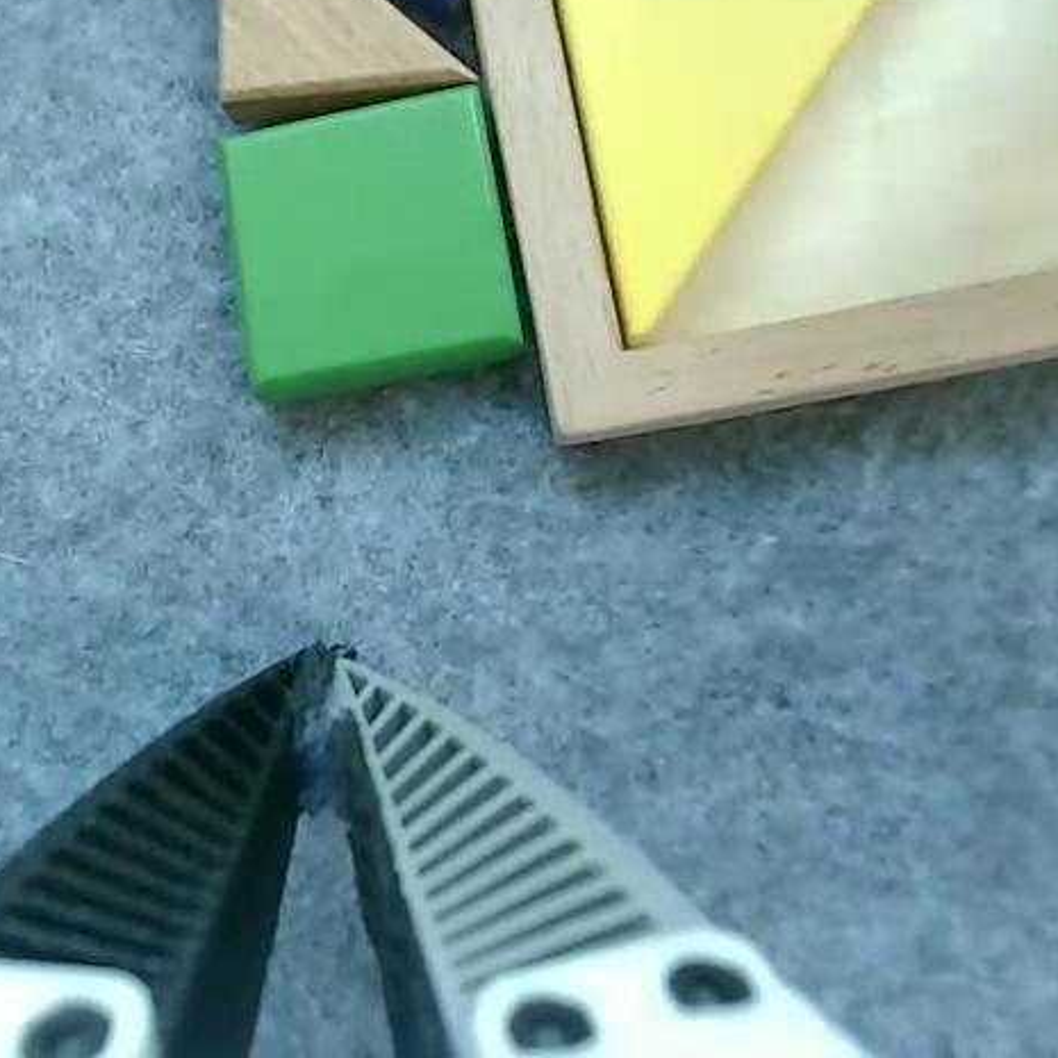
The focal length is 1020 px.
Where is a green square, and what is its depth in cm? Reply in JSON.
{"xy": [367, 240], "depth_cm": 12.9}
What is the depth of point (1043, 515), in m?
0.124
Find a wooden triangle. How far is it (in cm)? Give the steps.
Location: (319, 35)
Edge pixels: (219, 45), (440, 45)
Size in the image = 440 - 219 = 221 px
Actual size: about 2.9 cm
Distance from the camera = focal length * actual size / size in the image = 1020 * 2.9 / 221 = 13.4 cm
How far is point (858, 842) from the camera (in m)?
0.123
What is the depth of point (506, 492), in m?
0.133
